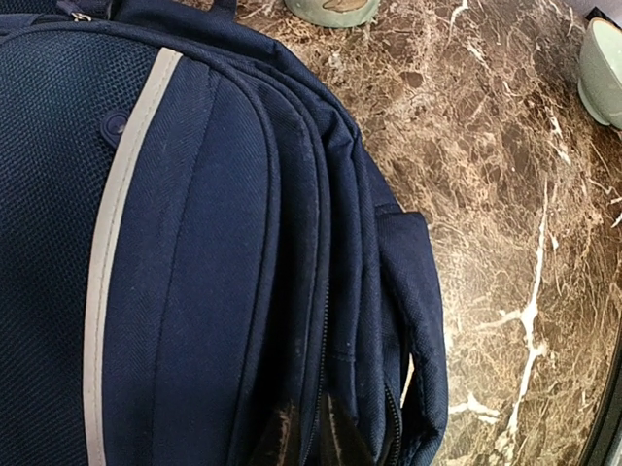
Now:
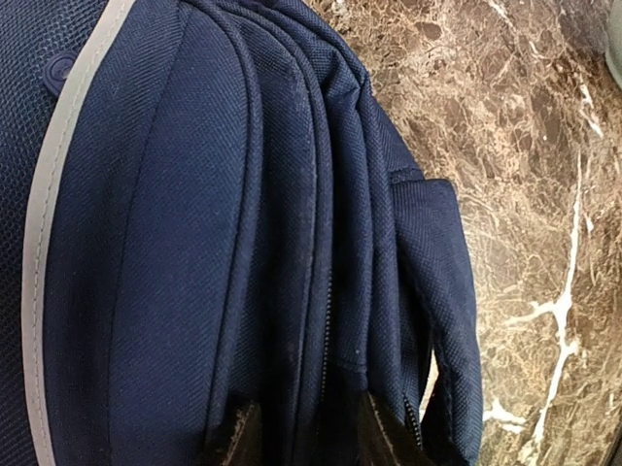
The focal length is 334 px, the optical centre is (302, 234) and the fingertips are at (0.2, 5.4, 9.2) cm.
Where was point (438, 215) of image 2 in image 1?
[412, 239]
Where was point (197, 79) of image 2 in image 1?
[228, 138]
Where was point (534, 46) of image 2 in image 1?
[507, 85]
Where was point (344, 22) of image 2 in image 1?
[339, 75]
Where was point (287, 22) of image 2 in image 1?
[295, 85]
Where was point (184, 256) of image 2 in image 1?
[221, 276]
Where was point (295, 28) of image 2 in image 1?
[303, 90]
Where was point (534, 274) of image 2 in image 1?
[501, 286]
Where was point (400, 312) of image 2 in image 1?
[384, 314]
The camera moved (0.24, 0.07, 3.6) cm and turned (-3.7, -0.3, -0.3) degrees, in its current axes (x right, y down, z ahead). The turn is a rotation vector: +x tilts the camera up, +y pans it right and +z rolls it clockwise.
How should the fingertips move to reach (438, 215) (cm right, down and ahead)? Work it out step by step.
In image 1: (412, 239)
Lens distortion: too large to triangulate
Estimated depth ≈ 10.1 cm
Right of the camera ≈ 4.4 cm
Down from the camera ≈ -0.6 cm
From the fingertips = (right, down, depth) − fingertips = (4.4, -0.6, 10.1) − (0.2, 5.4, 9.2) = (4.2, -6.0, 0.9) cm
Is that point where the fingertips would close? no
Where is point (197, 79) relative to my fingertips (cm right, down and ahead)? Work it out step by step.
In image 1: (228, 138)
Lens distortion: too large to triangulate
Estimated depth ≈ 9.0 cm
Right of the camera ≈ -3.2 cm
Down from the camera ≈ -4.7 cm
From the fingertips = (right, down, depth) − fingertips = (-3.2, -4.7, 9.0) − (0.2, 5.4, 9.2) = (-3.4, -10.1, -0.2) cm
Is that point where the fingertips would close? no
